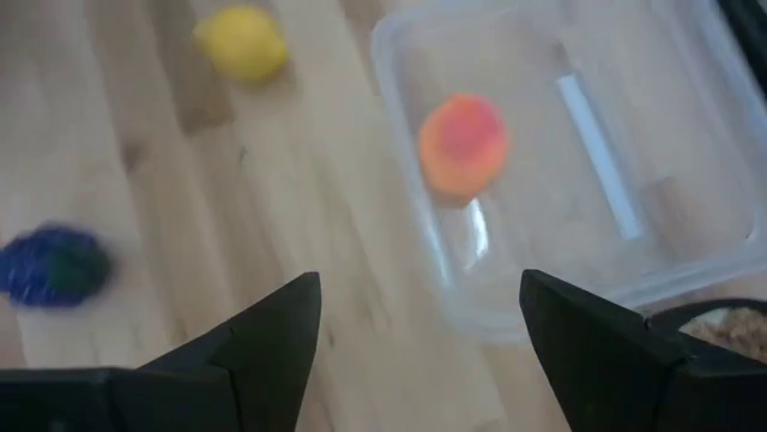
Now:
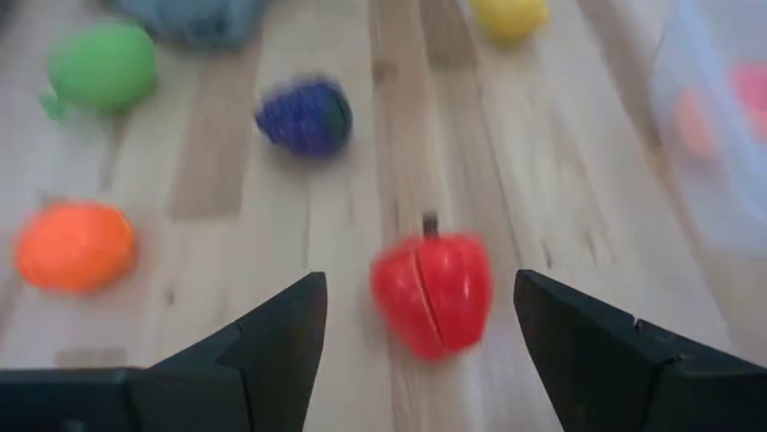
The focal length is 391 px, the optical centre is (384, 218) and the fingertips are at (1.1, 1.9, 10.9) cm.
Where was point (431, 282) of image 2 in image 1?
out of view
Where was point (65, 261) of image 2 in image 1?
out of view
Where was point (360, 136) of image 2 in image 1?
[126, 245]
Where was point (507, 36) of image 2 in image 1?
[251, 79]
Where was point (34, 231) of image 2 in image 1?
out of view
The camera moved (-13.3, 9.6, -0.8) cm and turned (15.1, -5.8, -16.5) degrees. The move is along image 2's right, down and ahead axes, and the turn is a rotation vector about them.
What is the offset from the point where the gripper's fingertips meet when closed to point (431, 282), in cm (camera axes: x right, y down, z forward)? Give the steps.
In image 1: out of view, so can't triangulate
Depth: about 16.5 cm
Right of the camera = (x - centre x) * depth / focal length = (431 - 384) * 16.5 / 391 = 2.0 cm
Down from the camera = (y - centre y) * depth / focal length = (282 - 218) * 16.5 / 391 = 2.7 cm
From the fingertips = (right, down, depth) - fingertips = (2.0, 2.7, 16.5) - (1.1, 1.9, 10.9) = (0.9, 0.8, 5.6) cm
Between the fingers? no
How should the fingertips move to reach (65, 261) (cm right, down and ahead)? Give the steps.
In image 1: out of view, so can't triangulate
Depth: about 19.6 cm
Right of the camera: about -16.2 cm
Down from the camera: about 2.2 cm
From the fingertips = (right, down, depth) - fingertips = (-16.2, 2.2, 19.6) - (1.1, 1.9, 10.9) = (-17.3, 0.3, 8.7) cm
Between the fingers? no
